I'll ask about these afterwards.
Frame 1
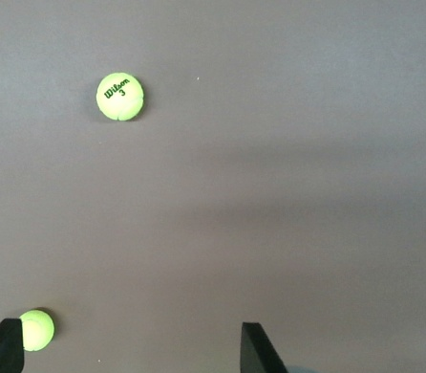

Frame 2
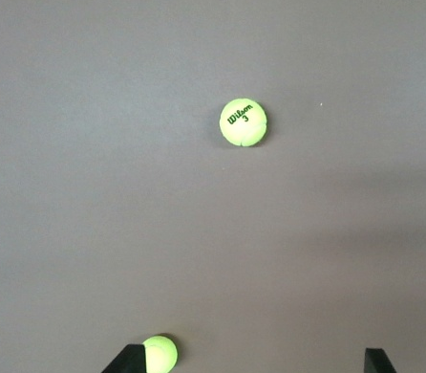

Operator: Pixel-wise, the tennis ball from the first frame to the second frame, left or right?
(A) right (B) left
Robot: A
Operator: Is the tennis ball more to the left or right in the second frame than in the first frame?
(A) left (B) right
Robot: B
